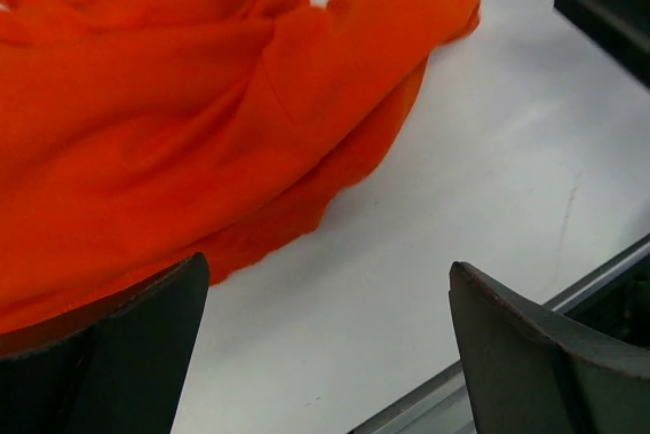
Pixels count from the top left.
If the gripper moves 3 inches in the direction it points, is it still short of the orange cloth at (177,110), or not?
(a) Yes (b) No

(a)

Would the gripper have to move left or right to meet the orange cloth at (177,110)?
(a) left (b) right

(a)

